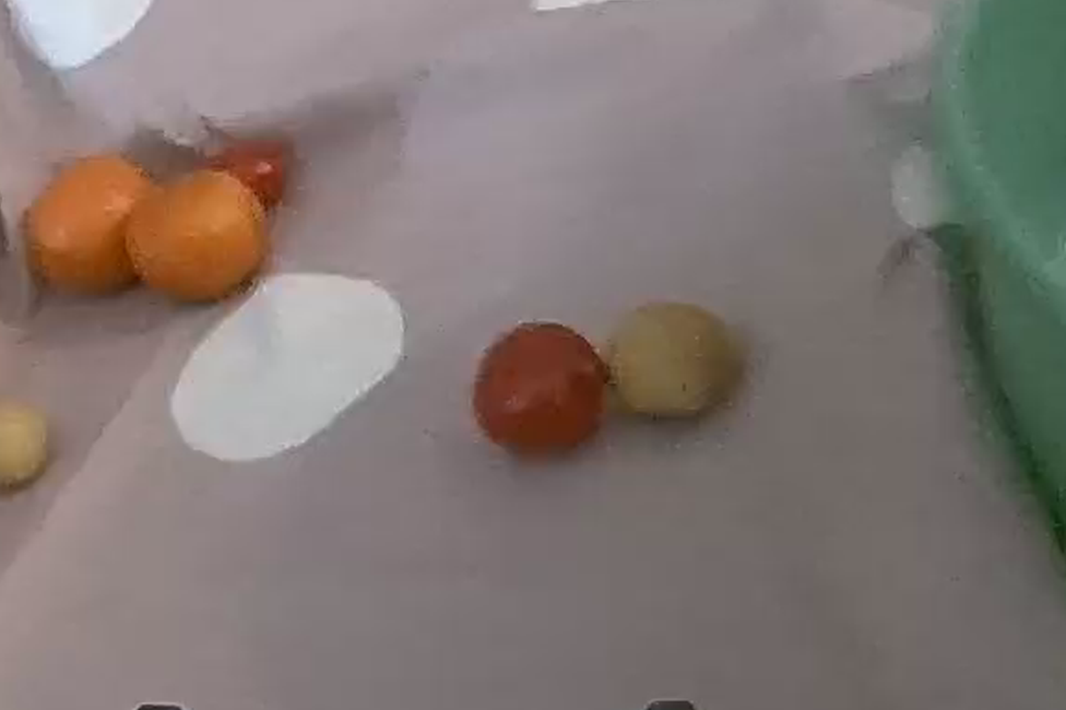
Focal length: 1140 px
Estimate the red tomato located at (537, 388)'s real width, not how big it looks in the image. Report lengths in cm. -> That'd be about 2.9 cm.
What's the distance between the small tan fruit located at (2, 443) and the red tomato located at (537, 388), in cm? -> Just about 14.9 cm.
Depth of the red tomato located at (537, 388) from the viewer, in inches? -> The depth is 9.2 in.
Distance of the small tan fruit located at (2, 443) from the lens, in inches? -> I'd estimate 11.5 in.
